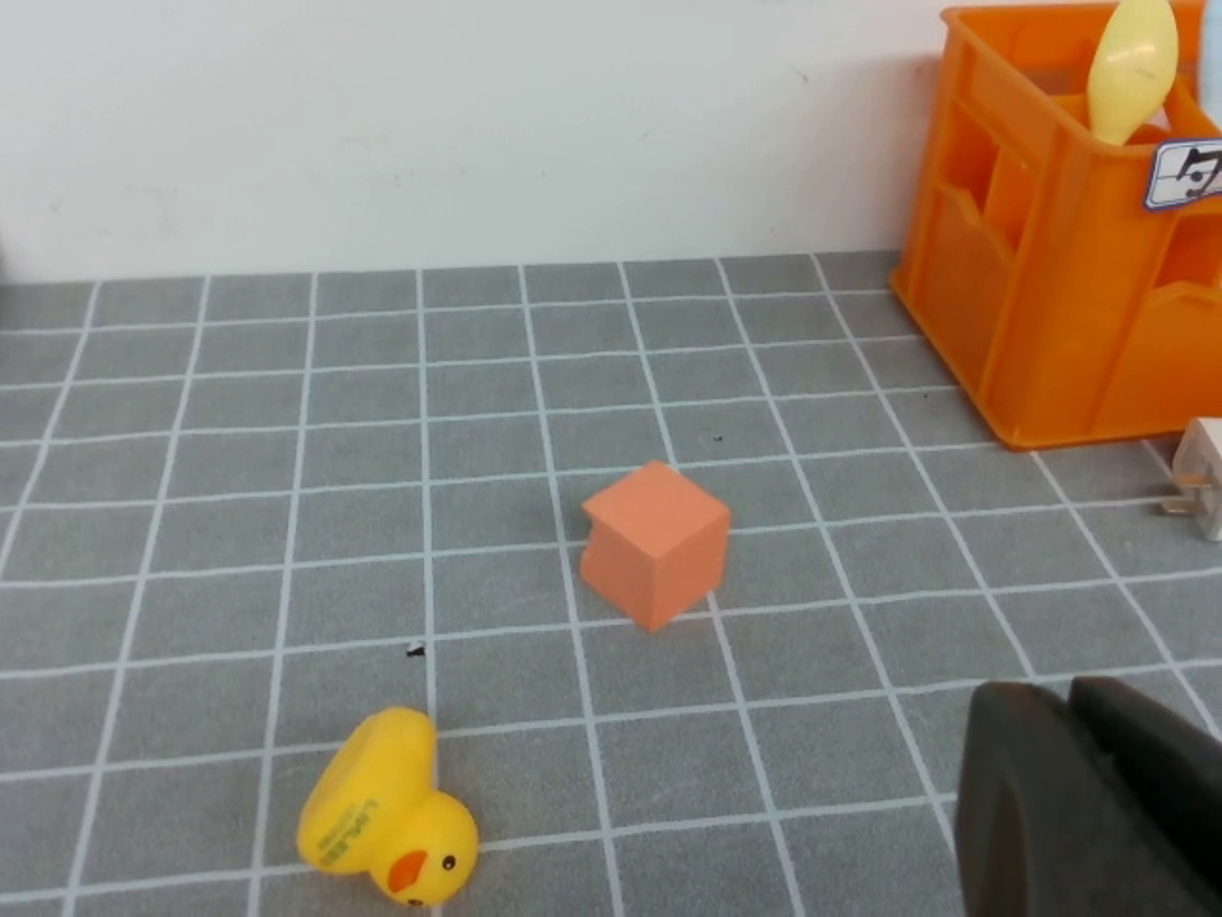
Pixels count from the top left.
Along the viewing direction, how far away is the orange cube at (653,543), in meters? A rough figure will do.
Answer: about 0.37 meters
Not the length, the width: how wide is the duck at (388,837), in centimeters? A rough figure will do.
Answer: about 4 centimeters
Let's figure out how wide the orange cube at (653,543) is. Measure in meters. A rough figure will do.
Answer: about 0.05 meters
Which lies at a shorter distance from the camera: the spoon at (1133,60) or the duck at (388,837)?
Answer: the duck
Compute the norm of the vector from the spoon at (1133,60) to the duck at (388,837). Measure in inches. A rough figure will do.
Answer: about 15 inches
